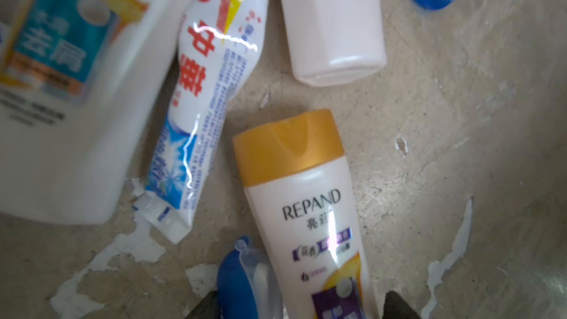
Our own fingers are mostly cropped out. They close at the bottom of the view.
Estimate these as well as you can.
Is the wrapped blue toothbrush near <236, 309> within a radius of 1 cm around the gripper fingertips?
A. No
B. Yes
A.
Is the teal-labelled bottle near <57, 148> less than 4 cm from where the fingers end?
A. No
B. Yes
A.
